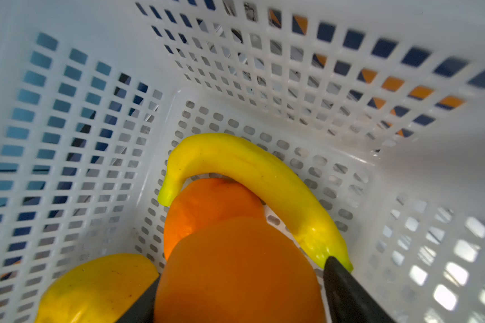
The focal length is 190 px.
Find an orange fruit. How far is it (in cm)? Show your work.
Location: (212, 200)
Edge pixels: (164, 225), (253, 193)
Apparent size = sqrt((253 - 164)^2 + (225 - 193)^2) = 95 px
Real size: about 6.0 cm
Distance = focal length * real size / apparent size = 190 * 6.0 / 95 = 12.0 cm
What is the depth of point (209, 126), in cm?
17.5
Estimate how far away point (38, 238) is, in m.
0.138
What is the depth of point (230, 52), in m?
0.108
